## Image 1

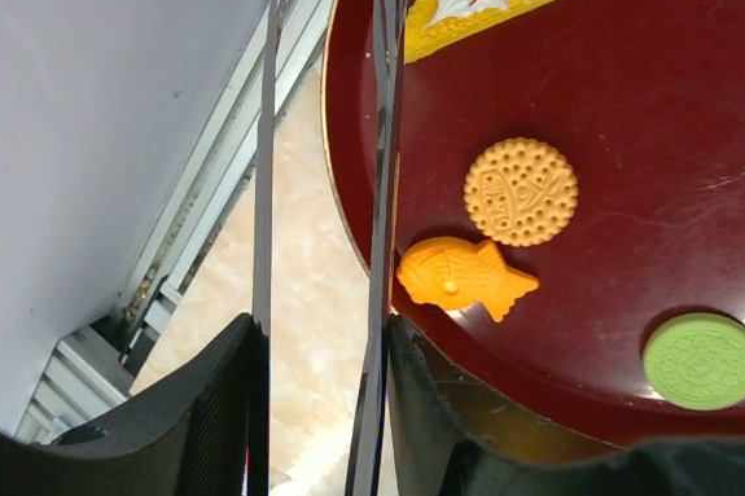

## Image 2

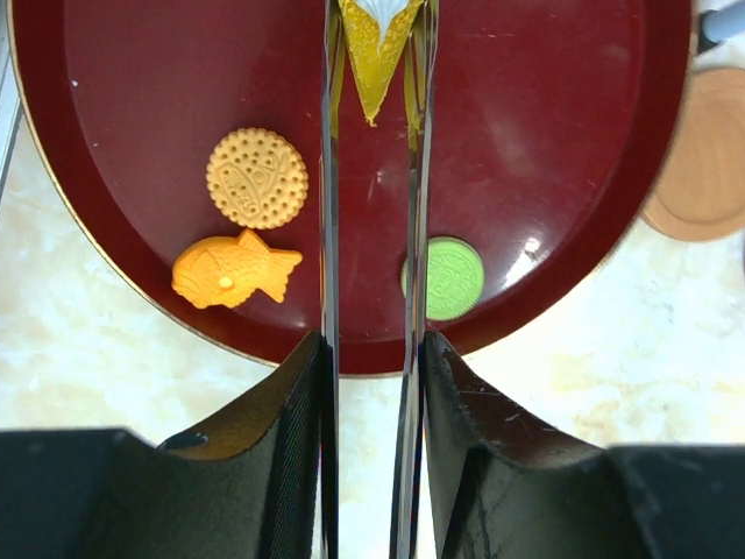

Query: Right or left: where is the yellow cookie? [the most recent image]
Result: left
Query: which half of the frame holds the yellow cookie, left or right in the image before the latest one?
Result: right
